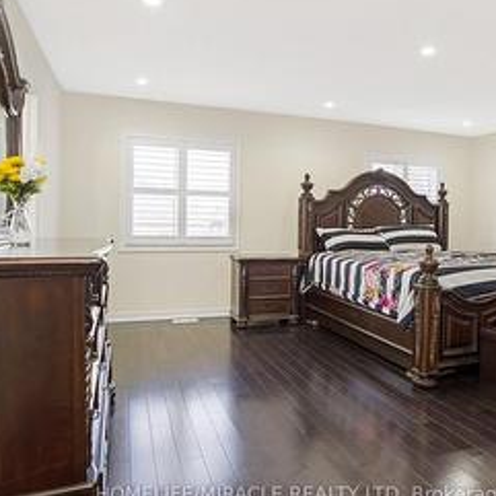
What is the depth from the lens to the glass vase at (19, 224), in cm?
207.2
